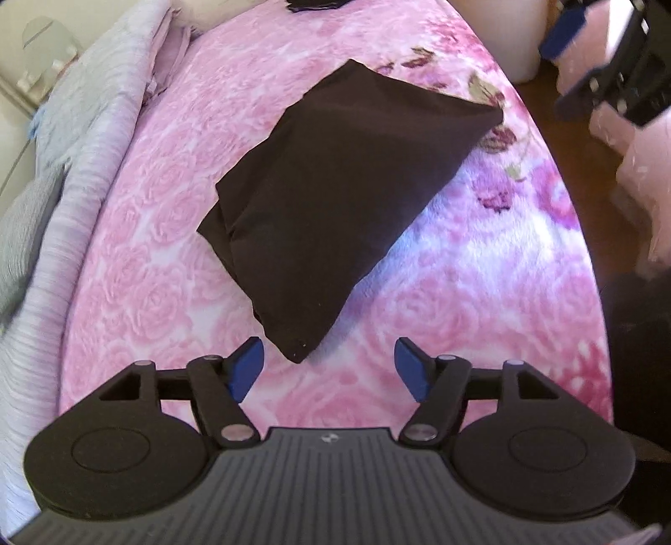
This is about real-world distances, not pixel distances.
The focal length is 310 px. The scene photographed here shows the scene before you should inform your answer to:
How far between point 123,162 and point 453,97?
0.79m

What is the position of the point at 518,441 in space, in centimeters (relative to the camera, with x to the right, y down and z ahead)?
(4.1, 3.6, 5.2)

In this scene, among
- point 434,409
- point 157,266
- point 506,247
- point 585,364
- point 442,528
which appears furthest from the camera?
point 157,266

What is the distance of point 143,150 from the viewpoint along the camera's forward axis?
644mm

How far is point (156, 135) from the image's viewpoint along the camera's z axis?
0.66 metres

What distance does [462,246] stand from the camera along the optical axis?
0.917 feet

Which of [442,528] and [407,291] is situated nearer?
[442,528]

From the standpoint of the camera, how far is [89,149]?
1.884 feet

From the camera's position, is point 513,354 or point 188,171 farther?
point 188,171

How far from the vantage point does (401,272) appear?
295 mm

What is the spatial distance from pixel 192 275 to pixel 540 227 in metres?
0.44

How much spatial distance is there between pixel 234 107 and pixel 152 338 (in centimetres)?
46.8

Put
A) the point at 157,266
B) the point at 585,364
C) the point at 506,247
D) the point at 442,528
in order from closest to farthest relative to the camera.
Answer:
the point at 442,528, the point at 585,364, the point at 506,247, the point at 157,266

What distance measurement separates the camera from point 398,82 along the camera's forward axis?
13.46 inches

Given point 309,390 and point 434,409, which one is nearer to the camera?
point 434,409

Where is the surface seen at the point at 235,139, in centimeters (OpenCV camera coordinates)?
(-17.1, -23.9, 49.6)

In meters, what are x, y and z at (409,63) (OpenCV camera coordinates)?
(0.123, -0.337, 0.403)

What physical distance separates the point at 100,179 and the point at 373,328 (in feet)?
2.41

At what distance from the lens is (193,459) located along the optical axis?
5.0 centimetres

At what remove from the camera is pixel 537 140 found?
0.28 meters

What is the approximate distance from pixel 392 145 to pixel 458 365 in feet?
0.85

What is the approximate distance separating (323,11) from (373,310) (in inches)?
31.95

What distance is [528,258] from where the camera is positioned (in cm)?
25.0
